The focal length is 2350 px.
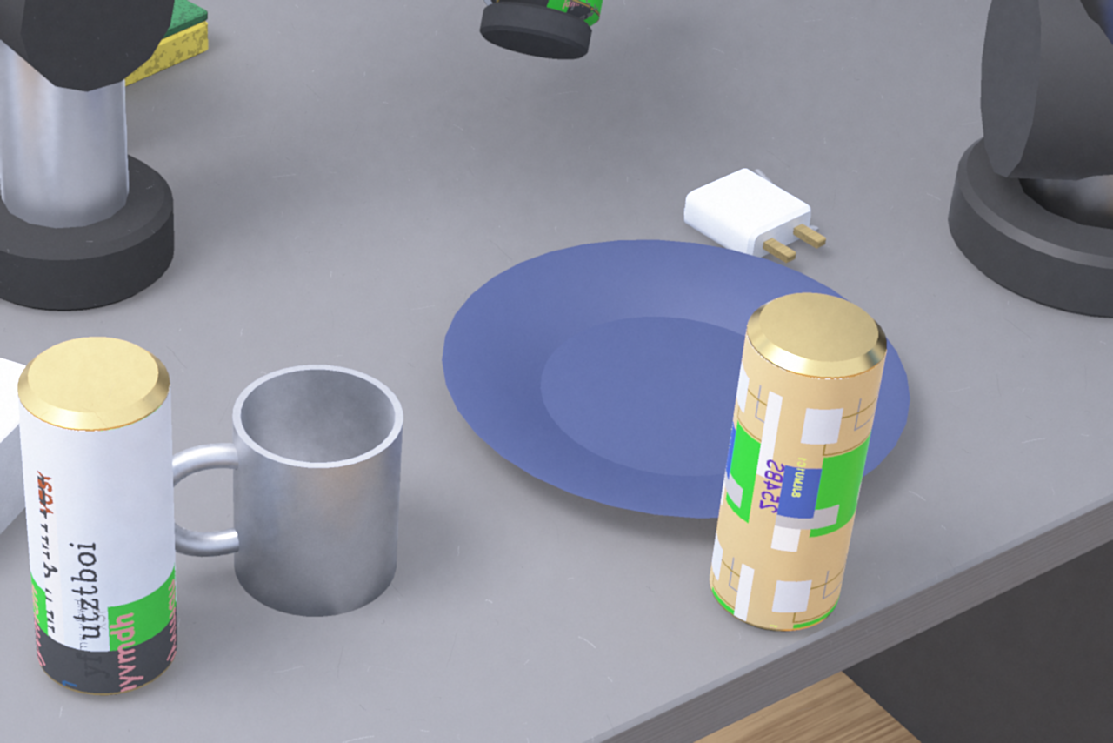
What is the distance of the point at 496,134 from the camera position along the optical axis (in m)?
1.244

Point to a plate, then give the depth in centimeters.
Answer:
(627, 369), 107.4 centimeters

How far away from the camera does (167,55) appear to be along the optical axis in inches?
49.88

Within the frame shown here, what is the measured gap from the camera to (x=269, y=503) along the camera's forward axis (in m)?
0.901

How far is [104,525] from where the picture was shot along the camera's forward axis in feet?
2.732

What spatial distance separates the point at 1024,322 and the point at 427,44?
1.260 feet

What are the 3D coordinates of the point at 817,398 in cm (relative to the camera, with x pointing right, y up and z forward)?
(9.7, -1.0, 87.0)

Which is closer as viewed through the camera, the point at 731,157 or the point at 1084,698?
the point at 731,157

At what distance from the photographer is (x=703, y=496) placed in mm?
990

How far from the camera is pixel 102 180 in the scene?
1073mm

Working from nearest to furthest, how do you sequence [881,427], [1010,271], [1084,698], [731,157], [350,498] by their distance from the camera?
[350,498], [881,427], [1010,271], [731,157], [1084,698]

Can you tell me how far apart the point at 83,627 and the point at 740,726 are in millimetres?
1191

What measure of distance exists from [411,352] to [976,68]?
1.436 ft

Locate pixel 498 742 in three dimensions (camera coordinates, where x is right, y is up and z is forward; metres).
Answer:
(-0.022, -0.139, 0.882)

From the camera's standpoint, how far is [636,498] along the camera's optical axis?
98.0 centimetres

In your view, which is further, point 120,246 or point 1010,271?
point 1010,271

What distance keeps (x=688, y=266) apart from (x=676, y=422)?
4.40 inches

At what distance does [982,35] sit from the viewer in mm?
1378
